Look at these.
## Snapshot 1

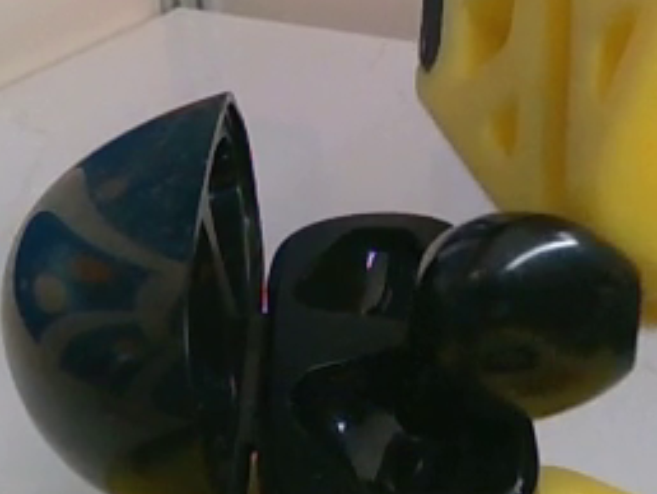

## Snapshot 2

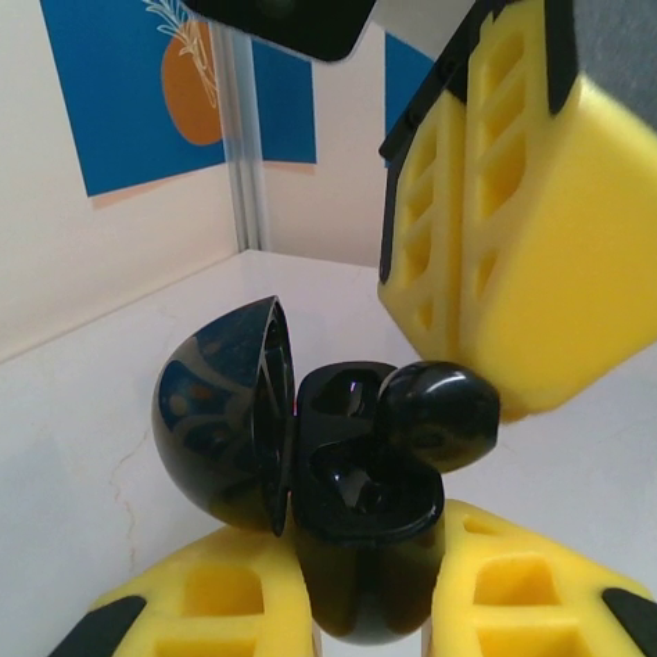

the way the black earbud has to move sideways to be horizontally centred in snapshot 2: left.
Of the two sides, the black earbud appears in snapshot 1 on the right.
